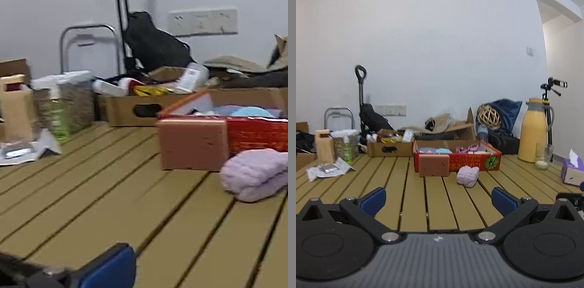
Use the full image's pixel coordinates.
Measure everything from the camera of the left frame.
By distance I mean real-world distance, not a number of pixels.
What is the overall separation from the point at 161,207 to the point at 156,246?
7.9 centimetres

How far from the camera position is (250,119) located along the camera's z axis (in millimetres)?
539

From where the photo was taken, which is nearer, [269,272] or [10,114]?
[269,272]

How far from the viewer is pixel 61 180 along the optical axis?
2.005 ft

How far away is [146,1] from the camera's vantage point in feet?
4.606

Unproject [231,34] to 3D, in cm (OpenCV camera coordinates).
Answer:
(27.9, -36.7, 129.4)

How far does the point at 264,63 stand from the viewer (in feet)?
4.153

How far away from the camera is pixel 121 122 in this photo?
2.858 ft

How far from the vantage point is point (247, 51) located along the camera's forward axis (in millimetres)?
1282

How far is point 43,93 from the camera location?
0.850 meters

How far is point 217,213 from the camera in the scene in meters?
0.434

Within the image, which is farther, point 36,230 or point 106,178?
point 106,178

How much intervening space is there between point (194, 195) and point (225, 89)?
1.135 ft

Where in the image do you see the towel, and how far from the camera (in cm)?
[258,173], 44.7 cm

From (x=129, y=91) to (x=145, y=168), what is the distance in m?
0.317

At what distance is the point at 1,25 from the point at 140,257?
65.91 inches

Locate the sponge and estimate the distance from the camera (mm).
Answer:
[194,143], 553 mm

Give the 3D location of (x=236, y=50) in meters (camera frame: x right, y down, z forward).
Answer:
(0.300, -0.315, 1.300)

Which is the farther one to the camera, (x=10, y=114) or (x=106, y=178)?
(x=10, y=114)
